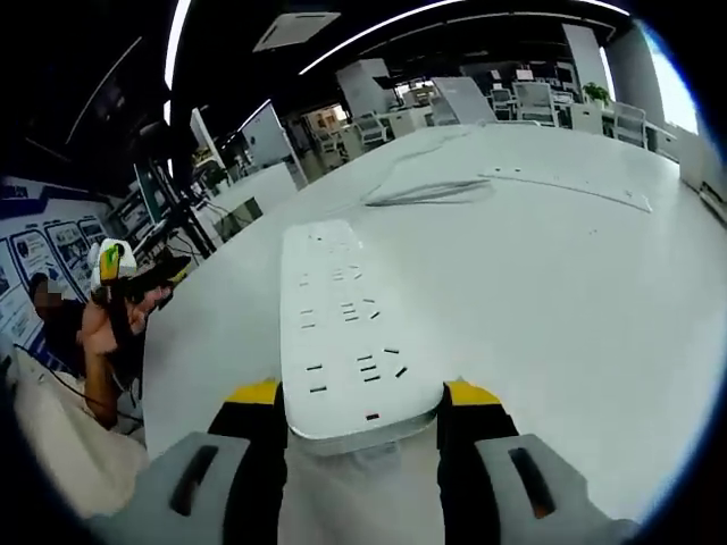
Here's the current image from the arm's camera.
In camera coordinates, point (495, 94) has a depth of 3.140 metres.
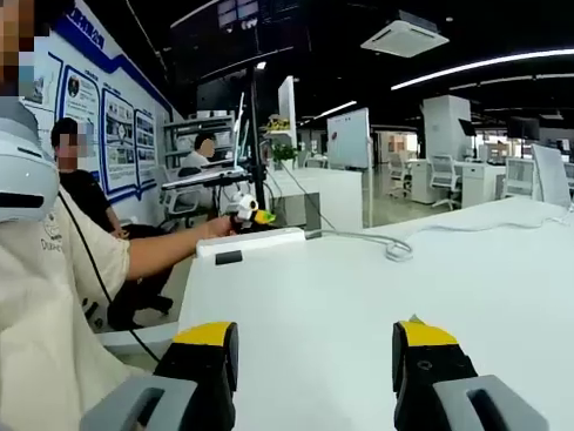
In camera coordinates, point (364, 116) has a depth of 2.128 metres.
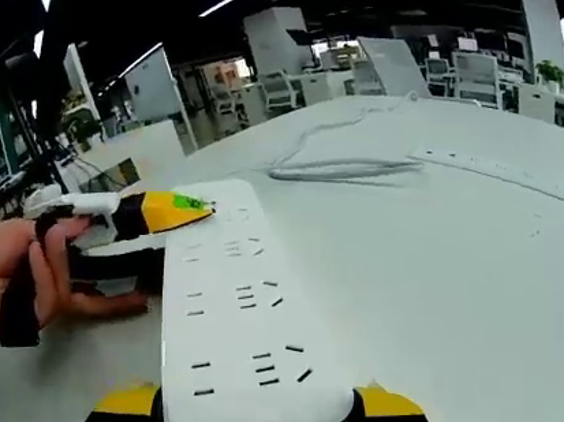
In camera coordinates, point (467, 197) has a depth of 0.253 metres.
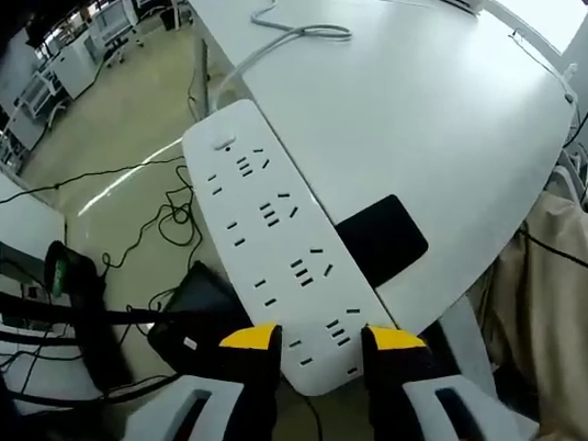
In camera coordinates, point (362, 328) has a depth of 0.118 metres.
